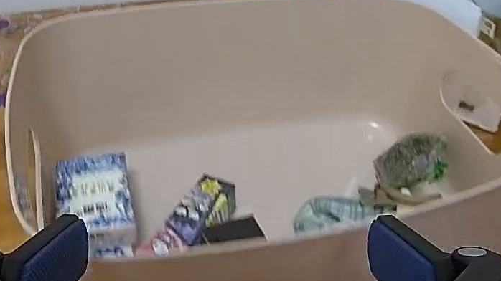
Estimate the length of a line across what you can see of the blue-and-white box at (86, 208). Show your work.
True size: about 4.6 cm
Edges: (57, 214), (132, 201)
Size in the image = sqrt((132 - 57)^2 + (214 - 201)^2) = 76 px
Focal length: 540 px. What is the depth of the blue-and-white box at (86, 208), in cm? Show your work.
Distance = focal length * true size / size in the image = 540 * 4.6 / 76 = 32.7 cm
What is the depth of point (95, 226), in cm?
29.4
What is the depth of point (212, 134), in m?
0.414
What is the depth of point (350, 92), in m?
0.433
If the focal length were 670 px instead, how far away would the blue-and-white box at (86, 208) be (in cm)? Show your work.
Distance = focal length * true size / size in the image = 670 * 4.6 / 76 = 40.6 cm
